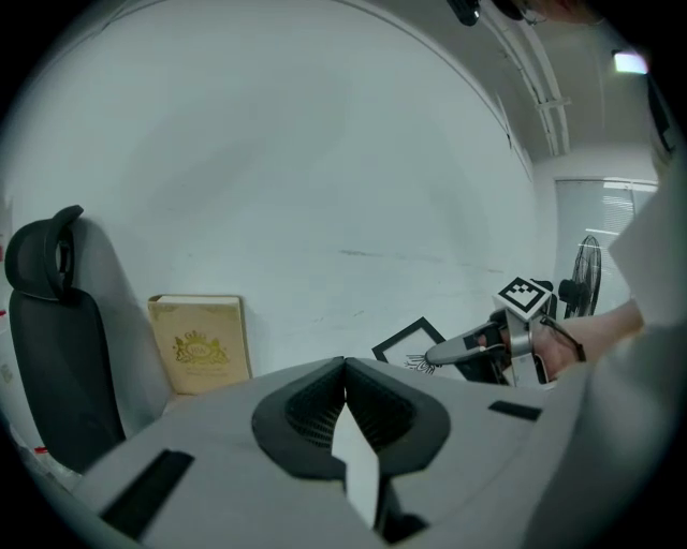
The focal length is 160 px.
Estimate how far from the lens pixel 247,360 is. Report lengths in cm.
27.2 centimeters
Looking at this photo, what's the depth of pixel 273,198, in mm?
246 millimeters
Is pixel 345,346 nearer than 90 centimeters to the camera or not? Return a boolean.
True
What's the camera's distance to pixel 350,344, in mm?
359 millimeters
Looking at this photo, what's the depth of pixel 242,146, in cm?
20.5 centimeters
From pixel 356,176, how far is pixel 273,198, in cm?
16.9 centimeters
